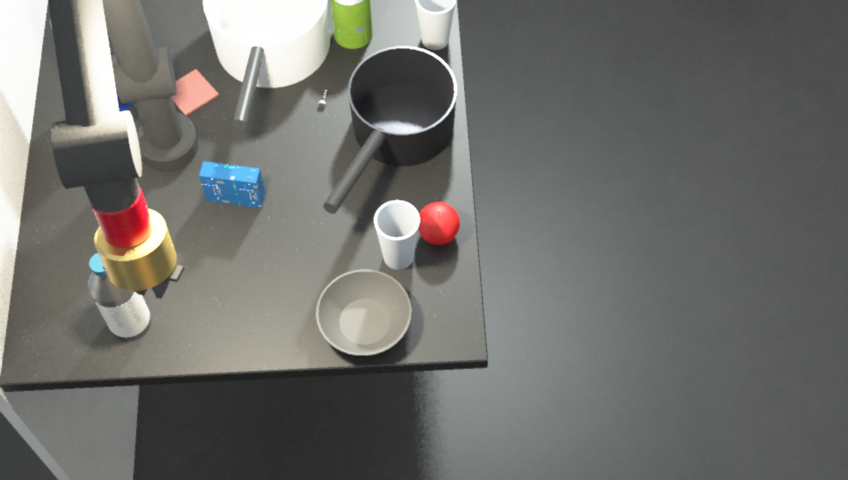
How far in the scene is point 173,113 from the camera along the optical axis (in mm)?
1871

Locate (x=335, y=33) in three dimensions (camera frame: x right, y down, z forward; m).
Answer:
(-0.149, -0.347, 2.044)

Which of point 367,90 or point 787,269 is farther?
point 787,269

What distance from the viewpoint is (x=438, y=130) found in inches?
74.40

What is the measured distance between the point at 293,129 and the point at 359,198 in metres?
0.172

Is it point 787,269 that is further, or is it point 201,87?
point 787,269

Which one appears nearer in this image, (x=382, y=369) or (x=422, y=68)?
(x=382, y=369)

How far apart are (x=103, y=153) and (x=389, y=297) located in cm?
62.9

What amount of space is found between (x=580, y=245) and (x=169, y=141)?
124.0 centimetres

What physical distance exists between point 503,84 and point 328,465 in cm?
108.5

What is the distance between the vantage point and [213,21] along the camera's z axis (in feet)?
6.661

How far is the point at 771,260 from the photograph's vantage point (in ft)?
9.332

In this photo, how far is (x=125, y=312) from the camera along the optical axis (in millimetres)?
1720

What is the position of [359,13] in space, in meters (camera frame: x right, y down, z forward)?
(-0.105, -0.369, 1.980)

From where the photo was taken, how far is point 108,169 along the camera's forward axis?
1.294 meters

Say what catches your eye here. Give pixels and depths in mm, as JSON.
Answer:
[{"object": "bowl", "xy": [363, 312], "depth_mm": 1814}, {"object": "box", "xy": [232, 184], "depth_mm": 1856}]

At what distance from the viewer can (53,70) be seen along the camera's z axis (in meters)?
2.041

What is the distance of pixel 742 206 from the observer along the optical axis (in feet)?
9.568
